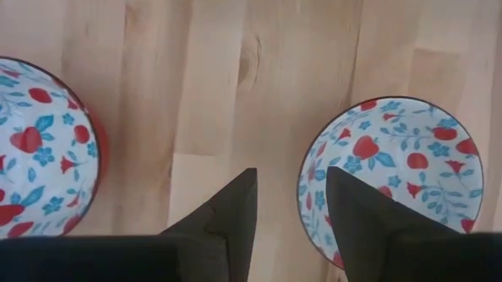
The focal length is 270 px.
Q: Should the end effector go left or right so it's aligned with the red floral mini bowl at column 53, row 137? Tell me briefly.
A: Left, I think.
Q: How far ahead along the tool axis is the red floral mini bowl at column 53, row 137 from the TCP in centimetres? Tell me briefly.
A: Estimated 9.8 cm.
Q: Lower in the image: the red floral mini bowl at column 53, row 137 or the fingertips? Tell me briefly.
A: In the image, the fingertips appear lower than the red floral mini bowl at column 53, row 137.
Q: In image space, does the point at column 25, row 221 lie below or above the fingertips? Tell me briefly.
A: The point at column 25, row 221 appears below the fingertips in the shot.
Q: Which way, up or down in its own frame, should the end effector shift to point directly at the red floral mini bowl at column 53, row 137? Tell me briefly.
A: The gripper should go down.
